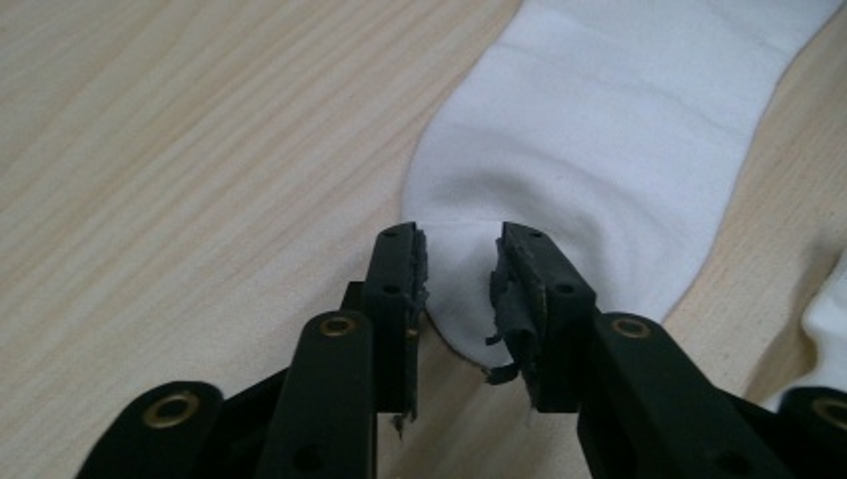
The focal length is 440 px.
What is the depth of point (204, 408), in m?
0.058
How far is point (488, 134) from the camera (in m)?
0.115
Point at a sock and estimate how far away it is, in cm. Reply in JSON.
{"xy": [586, 140], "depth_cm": 11.5}
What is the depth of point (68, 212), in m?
0.128
